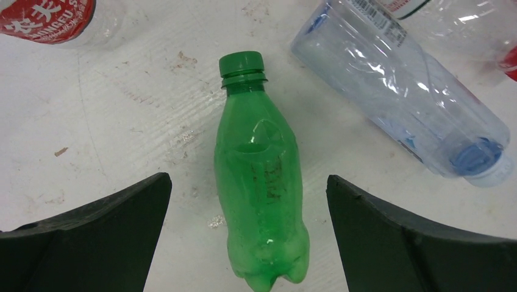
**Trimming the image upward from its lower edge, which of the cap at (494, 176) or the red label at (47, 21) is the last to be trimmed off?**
The red label.

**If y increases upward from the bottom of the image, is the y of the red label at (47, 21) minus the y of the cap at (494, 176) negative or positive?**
Positive.

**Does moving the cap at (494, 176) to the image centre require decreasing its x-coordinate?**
Yes.

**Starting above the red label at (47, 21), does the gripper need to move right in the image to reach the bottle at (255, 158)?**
Yes.

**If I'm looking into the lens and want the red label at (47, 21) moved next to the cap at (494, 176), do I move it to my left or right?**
Left.

